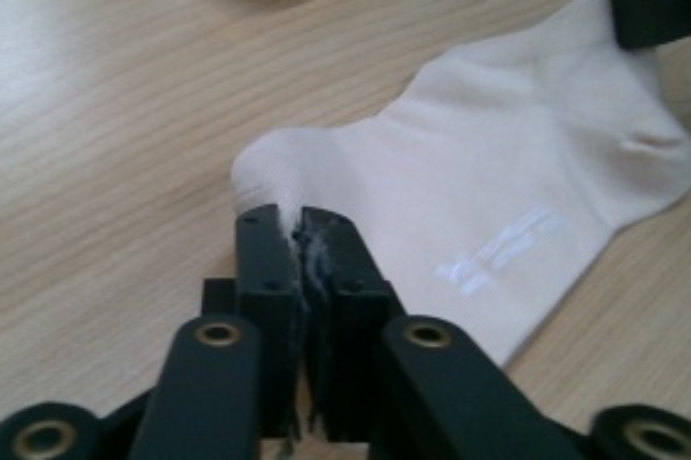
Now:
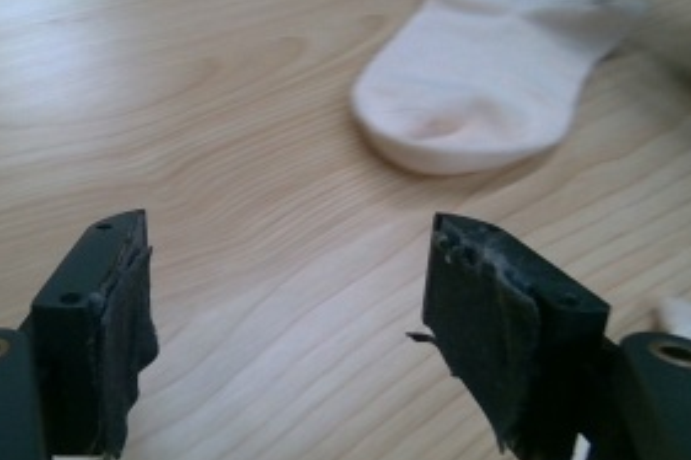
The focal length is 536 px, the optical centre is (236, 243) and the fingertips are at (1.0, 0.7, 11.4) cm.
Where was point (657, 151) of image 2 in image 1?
out of view
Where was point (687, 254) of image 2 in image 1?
[468, 36]
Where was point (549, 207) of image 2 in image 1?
[346, 9]
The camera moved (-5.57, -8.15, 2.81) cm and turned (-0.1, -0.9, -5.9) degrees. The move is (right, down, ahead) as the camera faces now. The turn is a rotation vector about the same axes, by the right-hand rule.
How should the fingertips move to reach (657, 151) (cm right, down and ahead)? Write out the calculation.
In image 1: out of view, so can't triangulate
Depth ≈ 22.7 cm
Right of the camera ≈ 18.1 cm
Down from the camera ≈ -4.0 cm
Offset = (right, down, depth) - fingertips = (18.1, -4.0, 22.7) - (1.0, 0.7, 11.4) = (17.1, -4.7, 11.3) cm
Between the fingers? no
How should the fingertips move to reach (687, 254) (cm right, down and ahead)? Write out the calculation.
In image 1: (468, 36)
Lens distortion: small
With the camera's turn undone = (468, 36) rotated by (0.1, 0.9, 5.9) degrees = (499, 59)
Disparity in y = 59 - 254 = -195 px
Pixels from centre = 59 - 243 = -184 px
Depth = (focal length × move down - pixels from centre × move ahead) / disparity = (536 × (-8.15) - (-184) × 2.81) / (-195) = (-4368.4 - (-517.04)) / (-195) = -3851.36 / (-195) = 19.8 cm
Right of the camera ≈ 16.9 cm
Down from the camera ≈ 0.4 cm
Offset = (right, down, depth) - fingertips = (16.9, 0.4, 19.8) - (1.0, 0.7, 11.4) = (15.9, -0.3, 8.4) cm
Between the fingers? no
